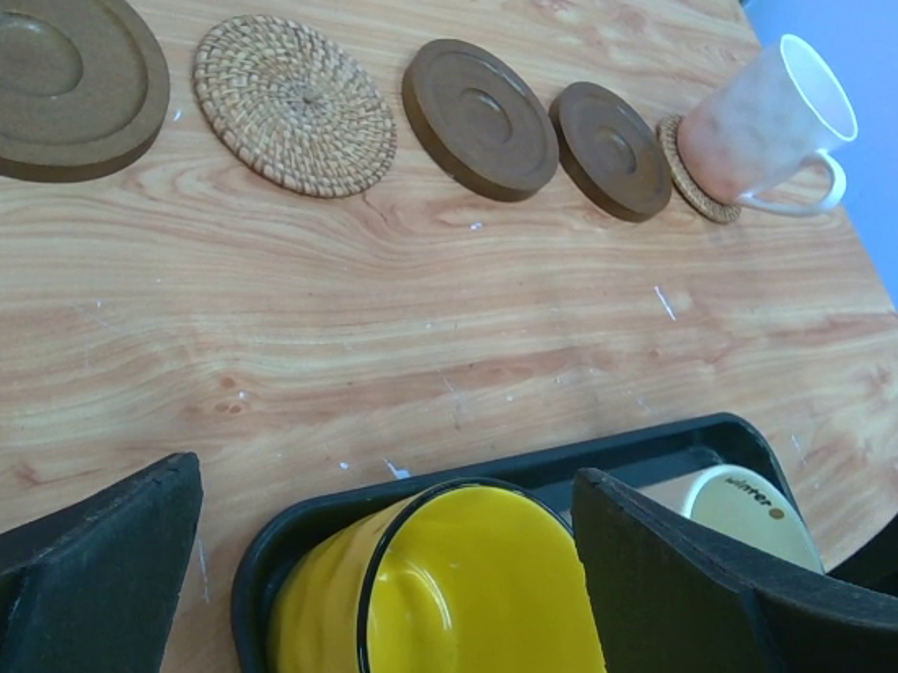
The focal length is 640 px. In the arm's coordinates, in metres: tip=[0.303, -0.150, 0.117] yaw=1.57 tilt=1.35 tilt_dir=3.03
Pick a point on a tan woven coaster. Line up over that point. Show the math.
Tan woven coaster: pixel (284, 96)
Going straight down, the gripper lands at: (266, 546)
Offset right in the image ≈ -0.014 m (as if seen from straight overhead; perspective puts the point's pixel right of the landing spot)
Offset up in the image ≈ 0.220 m
Image right, in the arm's axes = (cos(yaw), sin(yaw)) = (cos(1.57), sin(1.57)) = (0.001, 1.000)
Image up, in the arm's axes = (-sin(yaw), cos(yaw)) = (-1.000, 0.001)
Move = offset right * image right + offset up * image up = -0.014 * (0.001, 1.000) + 0.220 * (-1.000, 0.001) = (-0.220, -0.014) m
Goal = tip + move = (0.303, -0.150) + (-0.220, -0.014) = (0.083, -0.164) m
Length of the move = sqrt((-0.220)^2 + (-0.014)^2) = 0.220 m
Lined up to begin with (within 0.02 m)? 0.220 >= 0.02, so no
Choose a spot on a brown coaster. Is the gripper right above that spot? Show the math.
Brown coaster: pixel (479, 121)
Going straight down, the gripper lands at: (266, 546)
Offset right in the image ≈ 0.104 m
Offset up in the image ≈ 0.268 m
Image right, in the arm's axes = (cos(yaw), sin(yaw)) = (cos(1.57), sin(1.57)) = (0.001, 1.000)
Image up, in the arm's axes = (-sin(yaw), cos(yaw)) = (-1.000, 0.001)
Move = offset right * image right + offset up * image up = 0.104 * (0.001, 1.000) + 0.268 * (-1.000, 0.001) = (-0.268, 0.104) m
Goal = tip + move = (0.303, -0.150) + (-0.268, 0.104) = (0.035, -0.046) m
Length of the move = sqrt((-0.268)^2 + 0.104^2) = 0.287 m
Lined up (within 0.02 m)? 0.287 >= 0.02, so no
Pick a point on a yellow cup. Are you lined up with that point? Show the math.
Yellow cup: pixel (435, 651)
Going straight down, the gripper lands at: (266, 546)
Offset right in the image ≈ 0.076 m
Offset up in the image ≈ -0.029 m
Image right, in the arm's axes = (cos(yaw), sin(yaw)) = (cos(1.57), sin(1.57)) = (0.001, 1.000)
Image up, in the arm's axes = (-sin(yaw), cos(yaw)) = (-1.000, 0.001)
Move = offset right * image right + offset up * image up = 0.076 * (0.001, 1.000) + (-0.029) * (-1.000, 0.001) = (0.029, 0.076) m
Goal = tip + move = (0.303, -0.150) + (0.029, 0.076) = (0.332, -0.074) m
Length of the move = sqrt(0.029^2 + 0.076^2) = 0.081 m
Lined up (within 0.02 m)? 0.081 >= 0.02, so no
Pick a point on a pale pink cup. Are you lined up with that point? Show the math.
Pale pink cup: pixel (776, 121)
Going straight down, the gripper lands at: (266, 546)
Offset right in the image ≈ 0.305 m
Offset up in the image ≈ 0.316 m
Image right, in the arm's axes = (cos(yaw), sin(yaw)) = (cos(1.57), sin(1.57)) = (0.001, 1.000)
Image up, in the arm's axes = (-sin(yaw), cos(yaw)) = (-1.000, 0.001)
Move = offset right * image right + offset up * image up = 0.305 * (0.001, 1.000) + 0.316 * (-1.000, 0.001) = (-0.316, 0.305) m
Goal = tip + move = (0.303, -0.150) + (-0.316, 0.305) = (-0.013, 0.155) m
Length of the move = sqrt((-0.316)^2 + 0.305^2) = 0.439 m
Lined up (within 0.02 m)? 0.439 >= 0.02, so no
